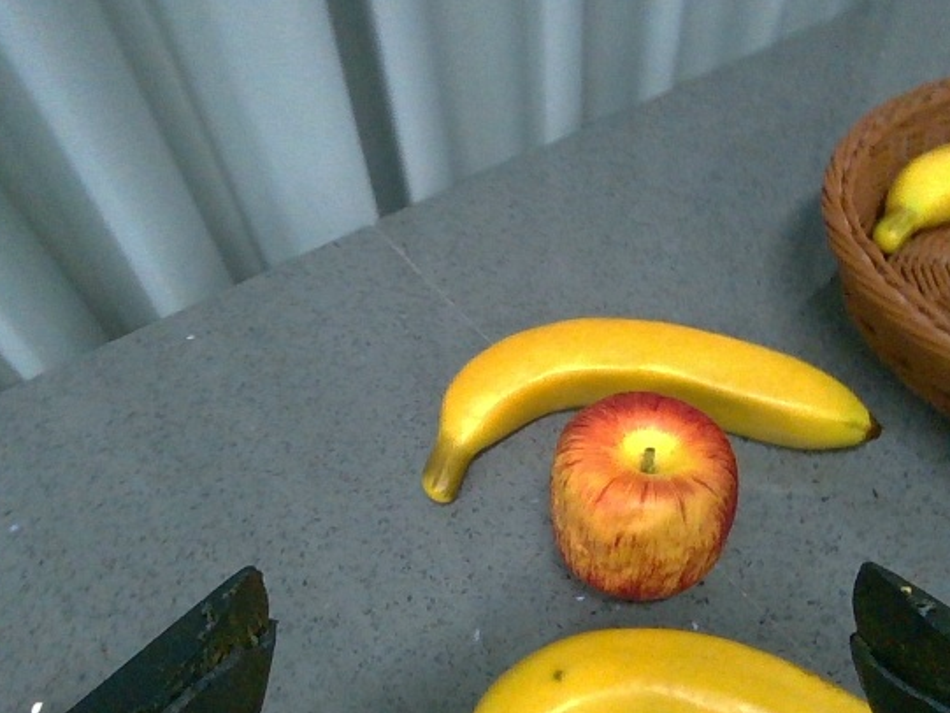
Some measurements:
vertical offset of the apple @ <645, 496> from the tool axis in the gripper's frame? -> down by 6.4 cm
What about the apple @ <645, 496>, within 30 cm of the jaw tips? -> yes
